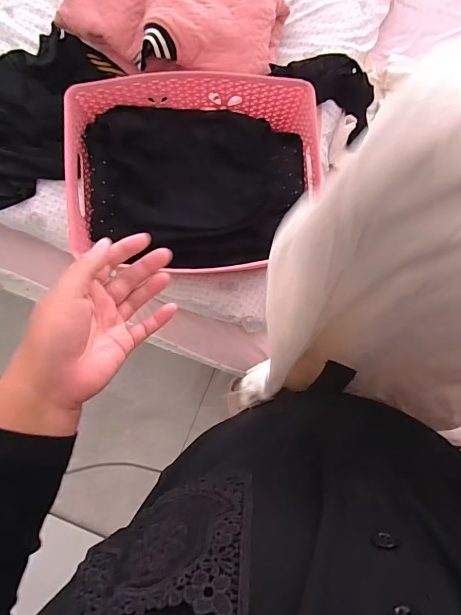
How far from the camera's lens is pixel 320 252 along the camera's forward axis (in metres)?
0.264

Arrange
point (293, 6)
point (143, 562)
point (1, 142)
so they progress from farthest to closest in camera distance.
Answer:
point (293, 6), point (1, 142), point (143, 562)

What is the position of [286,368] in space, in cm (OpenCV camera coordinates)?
(5.1, 5.5, 35.1)

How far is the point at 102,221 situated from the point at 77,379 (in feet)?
1.417

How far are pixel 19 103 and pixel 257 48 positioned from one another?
0.469 meters

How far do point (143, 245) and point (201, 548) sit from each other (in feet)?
0.870

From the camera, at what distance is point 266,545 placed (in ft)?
0.600

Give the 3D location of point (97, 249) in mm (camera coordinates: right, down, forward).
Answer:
(-108, -47, 321)

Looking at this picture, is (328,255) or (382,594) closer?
(382,594)

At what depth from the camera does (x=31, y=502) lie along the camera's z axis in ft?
0.953

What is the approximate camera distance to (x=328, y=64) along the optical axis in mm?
776

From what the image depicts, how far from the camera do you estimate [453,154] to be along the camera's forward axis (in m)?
0.201

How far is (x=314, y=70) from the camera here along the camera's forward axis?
760 mm

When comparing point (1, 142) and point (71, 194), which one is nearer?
point (71, 194)

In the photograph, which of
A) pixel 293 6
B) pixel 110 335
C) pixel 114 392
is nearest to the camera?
pixel 110 335

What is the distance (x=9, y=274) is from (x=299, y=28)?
0.844 m

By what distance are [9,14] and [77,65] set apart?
0.181 meters

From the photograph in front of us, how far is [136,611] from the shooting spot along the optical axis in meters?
0.164

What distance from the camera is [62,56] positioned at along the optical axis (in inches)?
32.12

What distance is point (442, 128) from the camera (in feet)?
0.644

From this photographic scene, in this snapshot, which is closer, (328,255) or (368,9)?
(328,255)

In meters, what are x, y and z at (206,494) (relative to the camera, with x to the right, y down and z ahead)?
(-0.013, 0.105, 0.219)

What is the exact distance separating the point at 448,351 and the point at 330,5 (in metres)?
0.833
